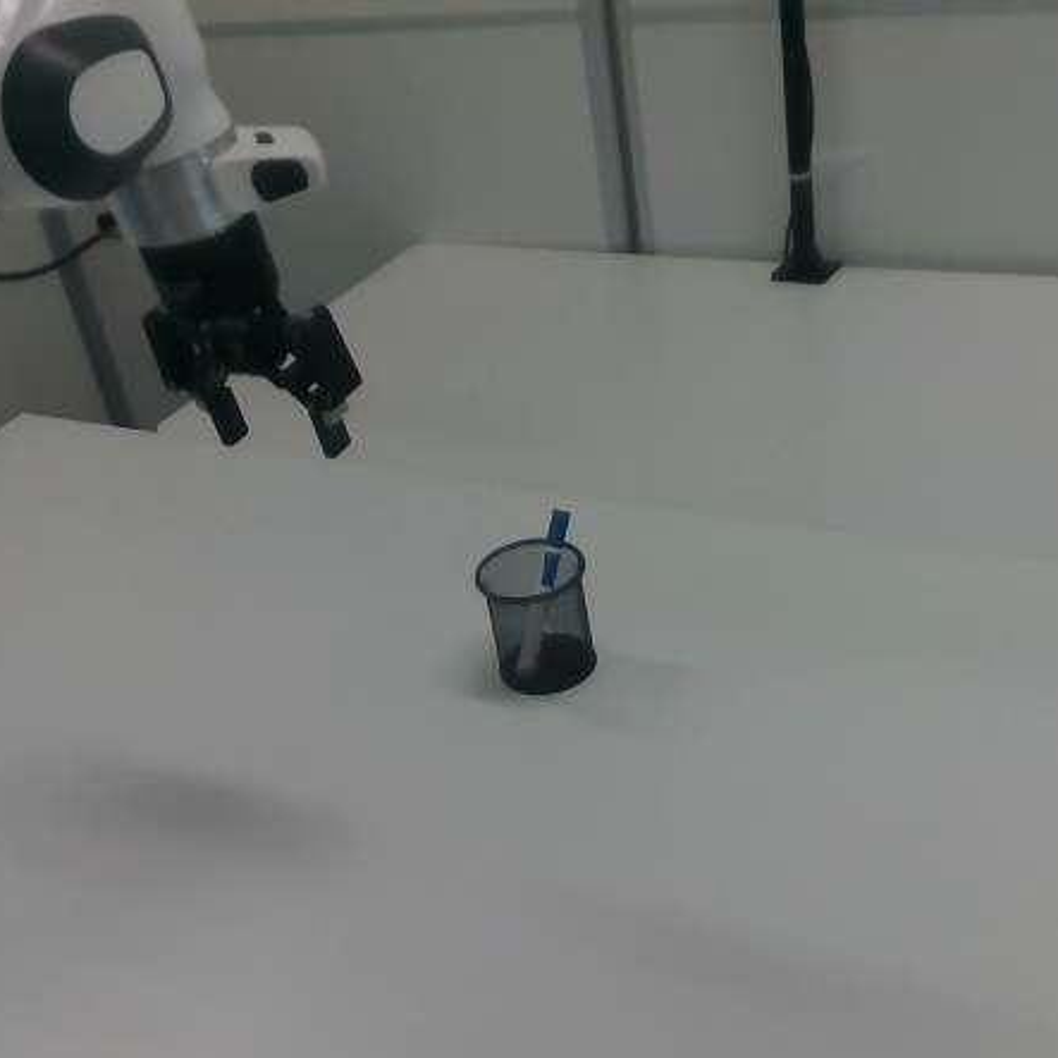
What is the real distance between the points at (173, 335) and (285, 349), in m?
0.085
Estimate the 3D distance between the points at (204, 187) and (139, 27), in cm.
9.5
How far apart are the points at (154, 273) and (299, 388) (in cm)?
11.2
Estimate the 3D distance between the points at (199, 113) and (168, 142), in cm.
2.7
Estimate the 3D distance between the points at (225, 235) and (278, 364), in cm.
8.8
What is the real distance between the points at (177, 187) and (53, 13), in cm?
12.0
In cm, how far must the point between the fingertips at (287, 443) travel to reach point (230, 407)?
5.0
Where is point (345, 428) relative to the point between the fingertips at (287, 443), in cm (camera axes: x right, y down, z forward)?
4.6, -0.6, -3.5
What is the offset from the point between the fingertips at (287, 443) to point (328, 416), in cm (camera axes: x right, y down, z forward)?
3.7, -1.3, -5.0
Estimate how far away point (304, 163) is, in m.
0.872
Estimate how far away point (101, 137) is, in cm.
75.7
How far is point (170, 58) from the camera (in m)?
0.815
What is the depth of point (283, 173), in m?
0.870
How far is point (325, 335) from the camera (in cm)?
91.7
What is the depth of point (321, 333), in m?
0.913
